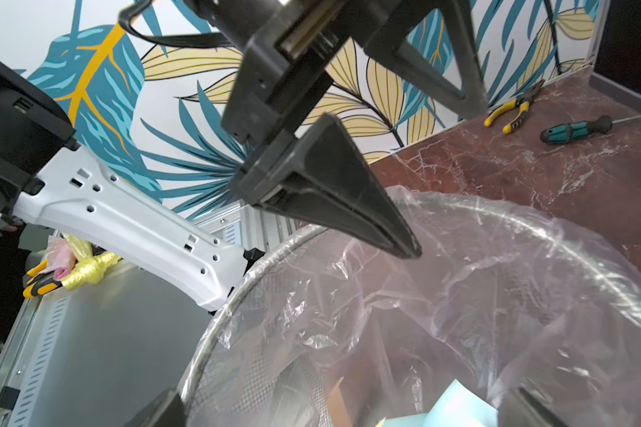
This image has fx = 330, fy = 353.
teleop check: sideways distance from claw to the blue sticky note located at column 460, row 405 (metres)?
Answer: right by 0.104 m
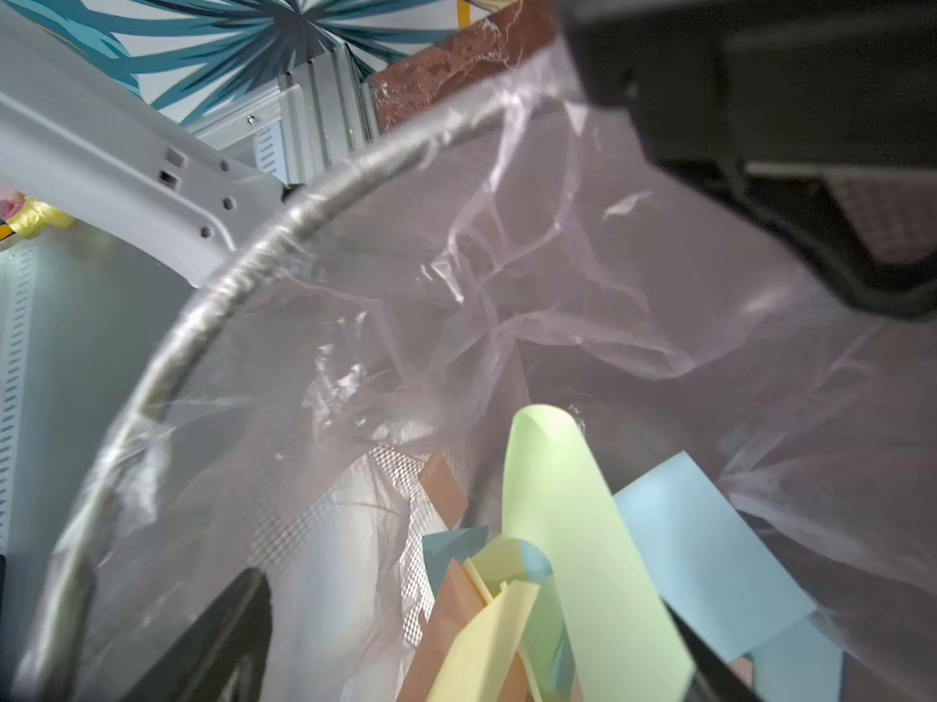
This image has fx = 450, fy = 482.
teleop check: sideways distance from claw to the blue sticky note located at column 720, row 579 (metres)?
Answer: right by 0.116 m
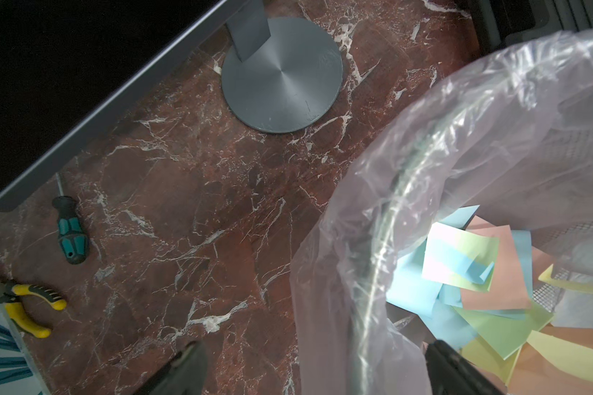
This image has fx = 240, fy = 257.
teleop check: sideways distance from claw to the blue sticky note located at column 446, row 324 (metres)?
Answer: right by 0.130 m
